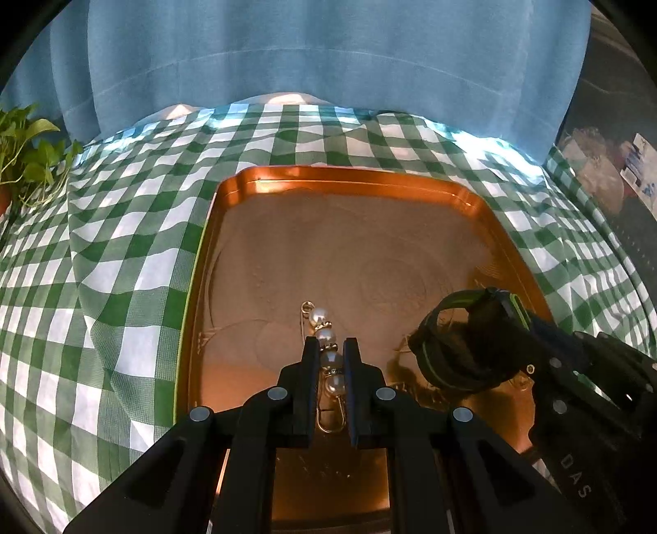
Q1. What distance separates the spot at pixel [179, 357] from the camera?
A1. 10.4 centimeters

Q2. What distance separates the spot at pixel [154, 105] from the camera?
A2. 28.5 centimeters

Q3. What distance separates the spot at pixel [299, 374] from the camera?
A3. 8.9 centimeters

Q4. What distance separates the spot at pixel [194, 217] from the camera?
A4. 17.1 centimeters

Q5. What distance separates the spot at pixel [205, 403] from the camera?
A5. 10.9 centimeters

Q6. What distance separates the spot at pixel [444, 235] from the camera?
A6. 20.0 centimeters

